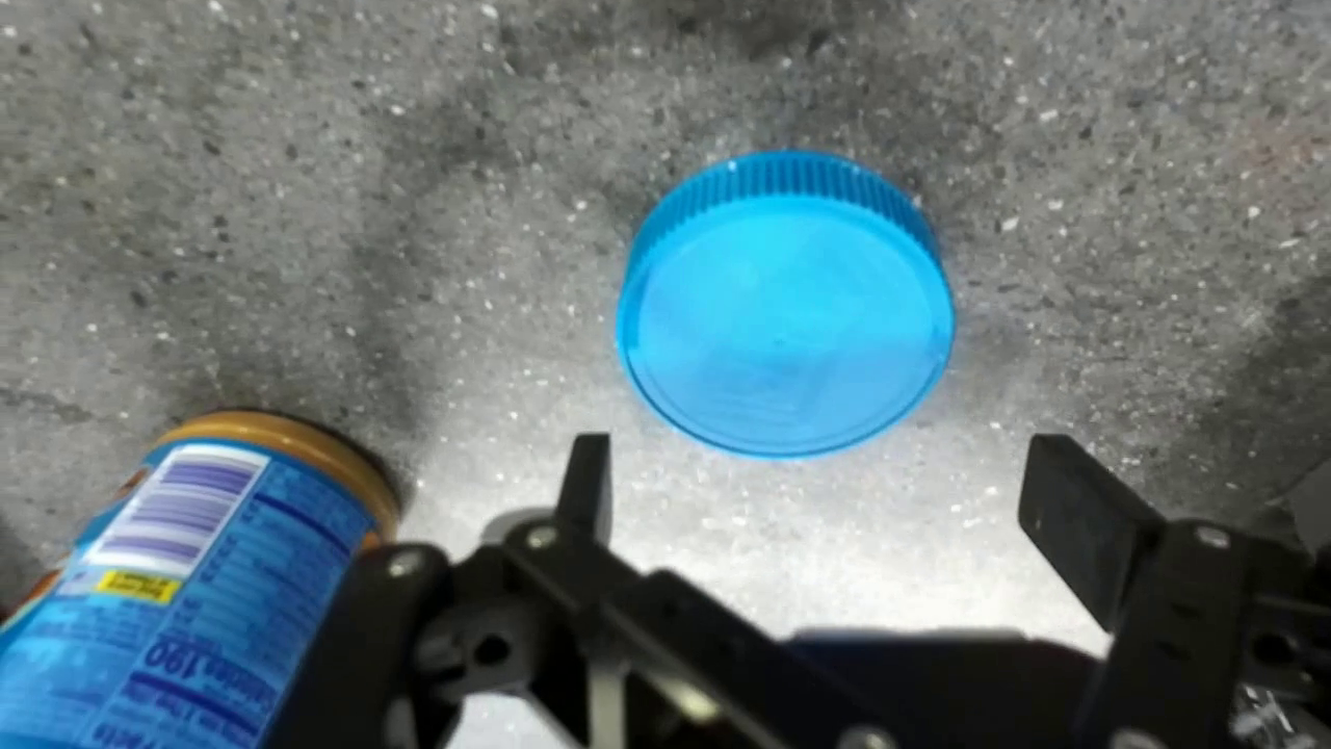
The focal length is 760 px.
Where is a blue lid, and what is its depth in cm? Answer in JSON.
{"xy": [786, 323], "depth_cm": 14.7}
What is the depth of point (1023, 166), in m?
0.15
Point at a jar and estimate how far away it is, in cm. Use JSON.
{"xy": [207, 593], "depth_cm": 17.3}
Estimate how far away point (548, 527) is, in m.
0.12
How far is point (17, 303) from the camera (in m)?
0.20
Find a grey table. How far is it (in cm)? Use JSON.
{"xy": [312, 207], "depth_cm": 17.1}
